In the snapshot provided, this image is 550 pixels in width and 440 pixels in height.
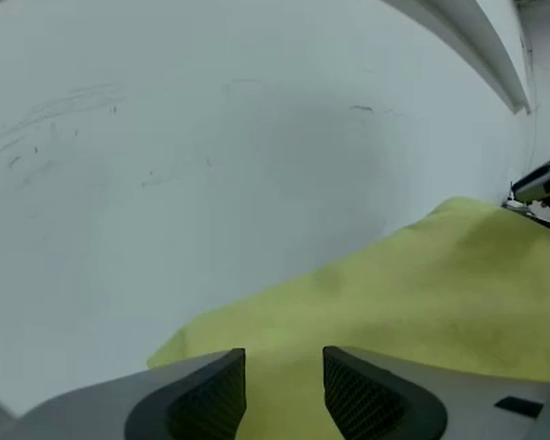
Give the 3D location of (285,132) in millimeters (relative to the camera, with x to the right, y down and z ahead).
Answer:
(18, -168, 380)

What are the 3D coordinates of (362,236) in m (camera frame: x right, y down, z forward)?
(0.244, 0.042, 0.542)

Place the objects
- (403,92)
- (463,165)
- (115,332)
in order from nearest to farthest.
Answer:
(115,332)
(403,92)
(463,165)

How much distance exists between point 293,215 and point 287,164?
107 millimetres

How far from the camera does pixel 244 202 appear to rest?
38.0 centimetres

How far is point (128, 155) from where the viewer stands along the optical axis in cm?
28.0

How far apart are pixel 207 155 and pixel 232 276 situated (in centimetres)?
23.8

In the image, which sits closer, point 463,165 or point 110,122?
point 110,122

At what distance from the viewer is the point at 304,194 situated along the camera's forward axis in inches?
16.94

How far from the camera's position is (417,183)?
60.6cm

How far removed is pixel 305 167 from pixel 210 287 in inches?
12.32

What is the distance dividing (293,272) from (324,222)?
140 mm

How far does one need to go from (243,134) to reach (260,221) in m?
0.164

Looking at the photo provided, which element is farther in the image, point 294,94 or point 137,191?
point 294,94

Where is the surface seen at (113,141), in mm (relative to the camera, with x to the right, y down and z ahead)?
(-245, -127, 264)

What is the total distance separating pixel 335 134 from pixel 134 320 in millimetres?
567

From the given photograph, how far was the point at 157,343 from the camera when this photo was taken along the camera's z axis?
360 millimetres

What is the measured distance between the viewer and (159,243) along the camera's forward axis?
0.329m

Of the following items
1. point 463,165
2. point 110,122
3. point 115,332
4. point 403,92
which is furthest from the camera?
point 463,165

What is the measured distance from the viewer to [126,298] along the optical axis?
31.8 cm

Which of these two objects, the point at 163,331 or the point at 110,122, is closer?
the point at 110,122

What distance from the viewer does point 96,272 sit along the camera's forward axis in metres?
0.287

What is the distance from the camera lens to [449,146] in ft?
2.159
